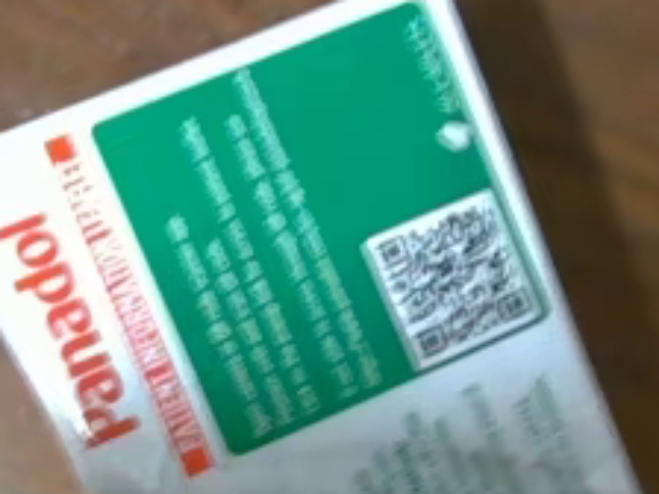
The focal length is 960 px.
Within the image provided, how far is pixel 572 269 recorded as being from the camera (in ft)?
0.391

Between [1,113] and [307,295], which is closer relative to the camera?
[307,295]

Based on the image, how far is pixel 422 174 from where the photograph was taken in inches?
3.60

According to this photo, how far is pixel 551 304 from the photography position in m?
0.092

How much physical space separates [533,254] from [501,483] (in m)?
0.022

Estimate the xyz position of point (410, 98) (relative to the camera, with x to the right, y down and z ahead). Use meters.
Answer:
(0.008, -0.014, 0.093)

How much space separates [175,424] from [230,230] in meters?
0.018

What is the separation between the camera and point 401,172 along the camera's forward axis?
91mm

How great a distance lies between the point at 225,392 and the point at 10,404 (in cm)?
3.8

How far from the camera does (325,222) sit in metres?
0.090

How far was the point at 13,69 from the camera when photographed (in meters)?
0.116

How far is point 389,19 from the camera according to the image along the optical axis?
9.3cm

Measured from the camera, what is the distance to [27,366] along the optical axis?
3.51 inches

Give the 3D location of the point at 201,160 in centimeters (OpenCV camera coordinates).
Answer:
(-1.1, -0.8, 9.1)

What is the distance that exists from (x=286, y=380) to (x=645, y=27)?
0.224 ft

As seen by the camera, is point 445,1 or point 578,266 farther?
point 578,266

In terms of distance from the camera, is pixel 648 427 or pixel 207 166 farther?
pixel 648 427

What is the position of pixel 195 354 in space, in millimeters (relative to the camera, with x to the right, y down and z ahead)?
(-12, 10, 88)

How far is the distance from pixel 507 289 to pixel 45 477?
0.060 m

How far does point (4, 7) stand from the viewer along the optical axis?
4.56 inches
